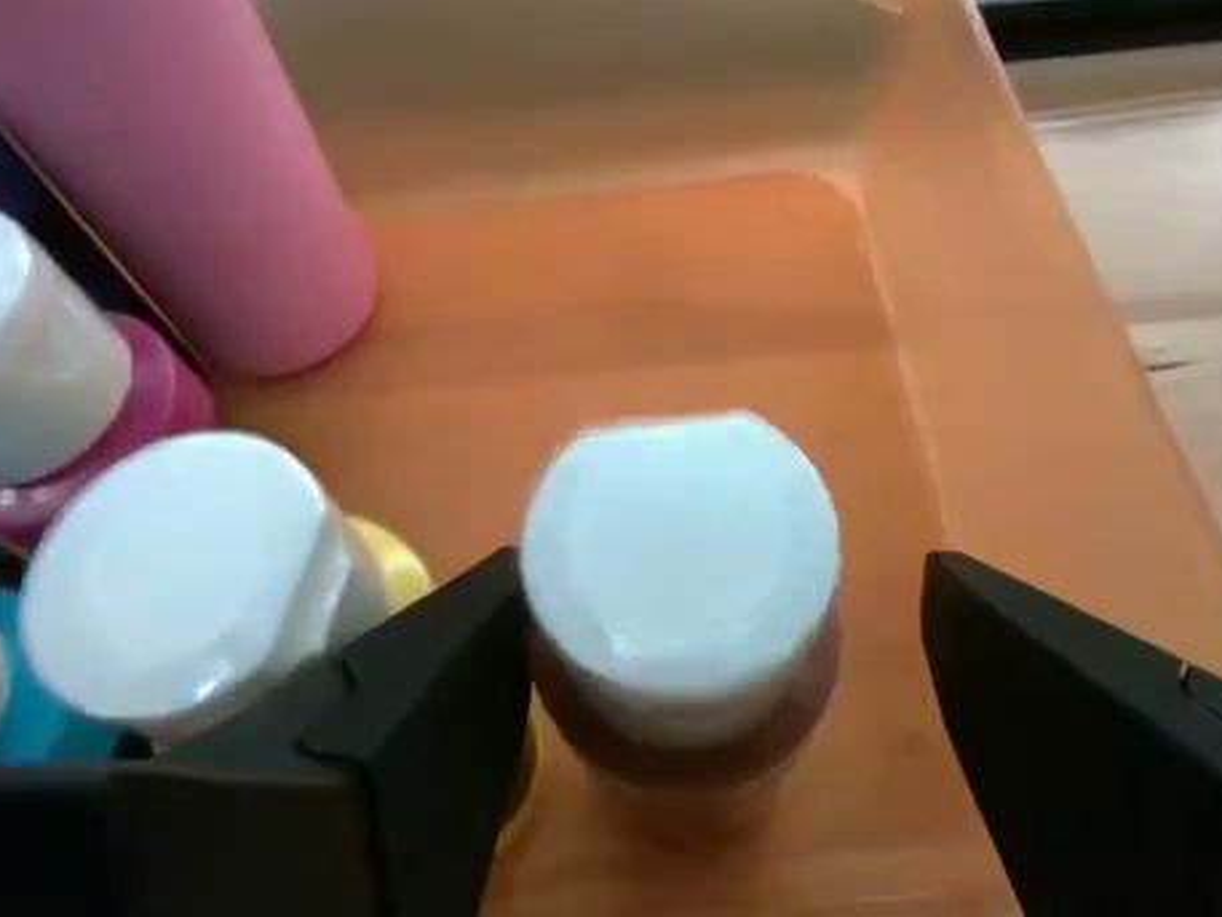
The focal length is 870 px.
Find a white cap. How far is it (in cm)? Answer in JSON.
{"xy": [680, 557], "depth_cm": 7.3}
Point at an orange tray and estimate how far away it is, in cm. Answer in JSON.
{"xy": [963, 303], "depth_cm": 20.8}
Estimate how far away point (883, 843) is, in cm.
15.2
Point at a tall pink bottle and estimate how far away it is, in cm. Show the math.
Position in the image: (164, 140)
Edge pixels: (56, 188), (259, 18)
Size in the image = √((259 − 56)² + (188 − 18)²) = 265 px
Physical size ≈ 4.8 cm
Distance from the camera = focal length × physical size / size in the image = 870 × 4.8 / 265 = 15.8 cm
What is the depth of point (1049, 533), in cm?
17.9
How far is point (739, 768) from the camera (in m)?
0.088
